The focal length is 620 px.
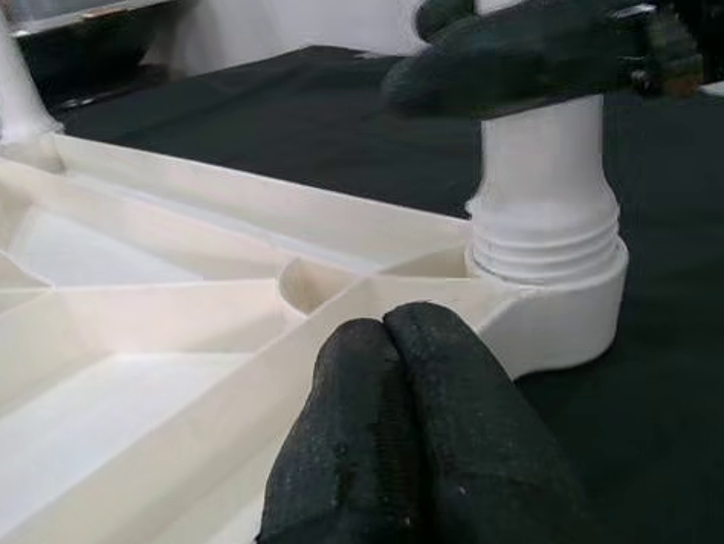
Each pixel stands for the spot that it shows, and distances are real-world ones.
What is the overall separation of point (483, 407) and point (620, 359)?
0.678 feet

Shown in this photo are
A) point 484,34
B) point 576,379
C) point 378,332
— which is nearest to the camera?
point 378,332

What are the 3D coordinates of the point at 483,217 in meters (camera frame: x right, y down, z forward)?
(0.044, -0.020, 0.227)

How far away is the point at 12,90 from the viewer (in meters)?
0.56

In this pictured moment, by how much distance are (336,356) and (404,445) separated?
22mm

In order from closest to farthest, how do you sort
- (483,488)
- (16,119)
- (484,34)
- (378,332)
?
(483,488) → (378,332) → (484,34) → (16,119)

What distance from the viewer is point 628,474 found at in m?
0.20

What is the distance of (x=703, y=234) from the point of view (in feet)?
1.10

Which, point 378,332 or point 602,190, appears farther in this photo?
point 602,190

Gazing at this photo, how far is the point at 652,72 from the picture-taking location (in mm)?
177

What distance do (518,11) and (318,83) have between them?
67.1 cm

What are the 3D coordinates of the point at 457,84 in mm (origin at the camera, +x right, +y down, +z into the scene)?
(29, -57, 189)

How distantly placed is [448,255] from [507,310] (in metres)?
0.04

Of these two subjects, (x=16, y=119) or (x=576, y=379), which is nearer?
(x=576, y=379)

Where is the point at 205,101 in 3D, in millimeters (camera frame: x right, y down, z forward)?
(-202, -220, 800)

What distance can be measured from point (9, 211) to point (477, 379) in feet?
1.41

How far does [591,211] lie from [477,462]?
173mm

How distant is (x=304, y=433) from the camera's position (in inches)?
2.75

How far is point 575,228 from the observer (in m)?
0.21

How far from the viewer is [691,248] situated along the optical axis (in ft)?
1.06

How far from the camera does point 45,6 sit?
102.7 centimetres

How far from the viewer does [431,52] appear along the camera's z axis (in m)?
0.19

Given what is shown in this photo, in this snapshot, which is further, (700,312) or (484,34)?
(700,312)
